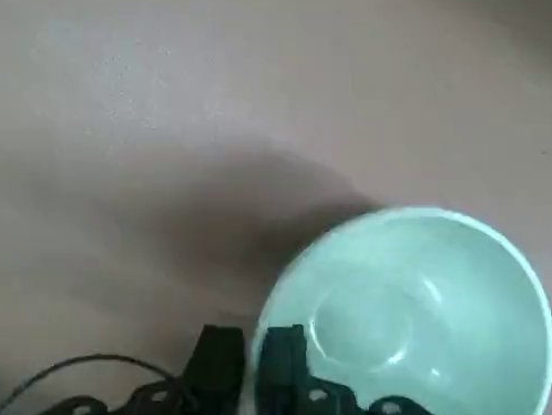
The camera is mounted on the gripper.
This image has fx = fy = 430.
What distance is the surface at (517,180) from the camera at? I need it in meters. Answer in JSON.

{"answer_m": 0.217}

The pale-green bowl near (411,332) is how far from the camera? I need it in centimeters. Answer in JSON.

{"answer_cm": 19.1}

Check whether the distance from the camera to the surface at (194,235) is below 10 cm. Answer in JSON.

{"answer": false}

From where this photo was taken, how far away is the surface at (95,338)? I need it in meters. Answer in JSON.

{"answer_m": 0.195}

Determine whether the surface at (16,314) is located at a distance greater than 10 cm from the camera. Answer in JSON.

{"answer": true}

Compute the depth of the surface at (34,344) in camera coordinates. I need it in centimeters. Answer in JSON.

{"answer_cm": 19.1}

